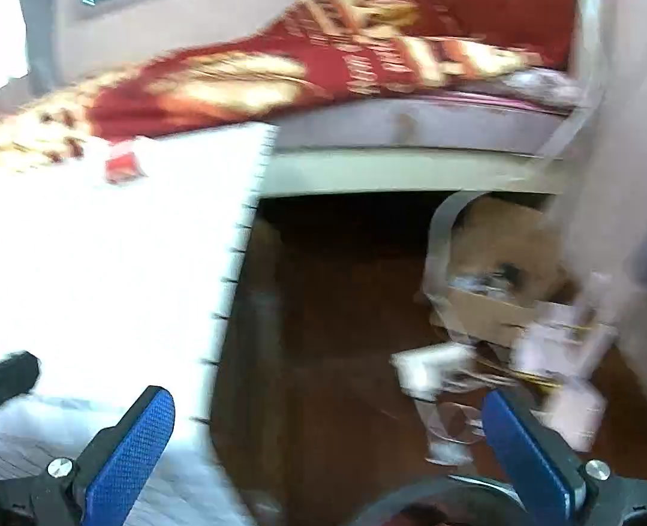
Question: Would the spot at pixel x=427, y=224 be farther from the viewpoint than the spot at pixel x=268, y=83?
Answer: yes

Question: Camera-to-spot at pixel x=394, y=69 range? Use cm. Leave out the unit.
Answer: 60.6

Question: What depth does the camera see the spot at pixel x=337, y=339 at? Use cm. Leave out the unit.
Answer: 78.0

Question: Give me the depth of the spot at pixel x=271, y=126. Use cm. Leave out the unit.
Answer: 59.7

Question: camera to the spot at pixel x=502, y=348 distance pls
Use cm. Leave out the unit.
Answer: 72.7

